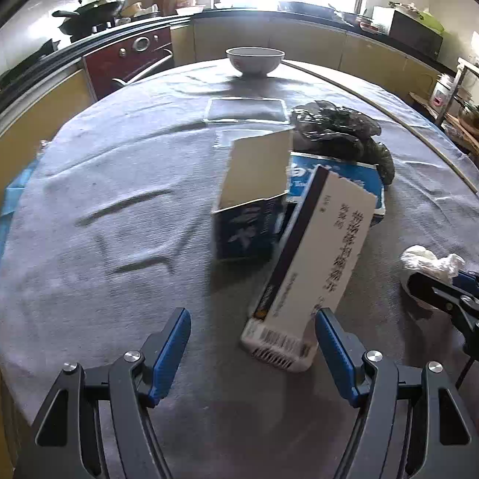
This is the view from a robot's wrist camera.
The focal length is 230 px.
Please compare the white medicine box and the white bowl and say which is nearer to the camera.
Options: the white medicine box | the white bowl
the white medicine box
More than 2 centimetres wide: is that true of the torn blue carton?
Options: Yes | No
Yes
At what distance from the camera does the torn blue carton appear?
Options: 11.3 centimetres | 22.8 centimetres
11.3 centimetres
